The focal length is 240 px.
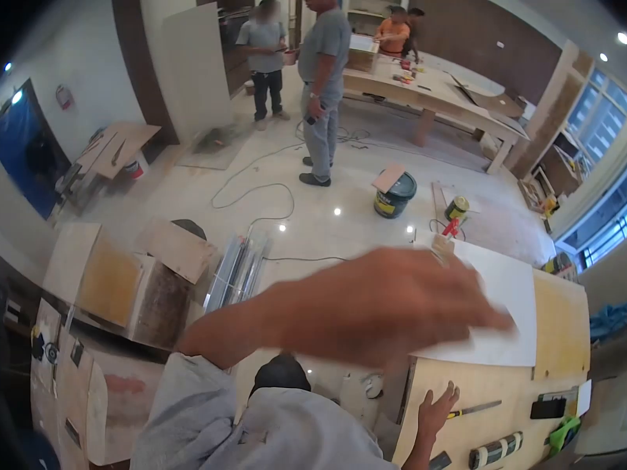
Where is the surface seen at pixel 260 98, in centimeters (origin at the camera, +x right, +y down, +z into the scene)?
(-56.6, -142.3, 217.2)

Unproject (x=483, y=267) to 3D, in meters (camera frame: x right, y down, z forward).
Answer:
(0.595, 0.108, 0.684)

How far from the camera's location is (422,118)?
6.820 feet

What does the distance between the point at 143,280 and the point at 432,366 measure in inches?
54.61

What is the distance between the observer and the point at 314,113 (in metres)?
1.368

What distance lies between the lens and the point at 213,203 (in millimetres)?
1812

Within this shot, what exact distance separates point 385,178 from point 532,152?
2.060 m

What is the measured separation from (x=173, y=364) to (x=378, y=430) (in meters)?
1.426

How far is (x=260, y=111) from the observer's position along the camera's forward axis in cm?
236.9

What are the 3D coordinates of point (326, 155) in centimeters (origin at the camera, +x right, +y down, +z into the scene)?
(9.3, -61.0, 178.1)

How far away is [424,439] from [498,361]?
442 millimetres

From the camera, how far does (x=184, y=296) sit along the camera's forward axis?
145.1 centimetres

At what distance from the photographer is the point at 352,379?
1241mm

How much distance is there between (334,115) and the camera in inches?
62.29

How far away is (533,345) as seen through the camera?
0.556 metres

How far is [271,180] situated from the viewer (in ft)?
6.649

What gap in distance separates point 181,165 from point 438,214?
2483mm
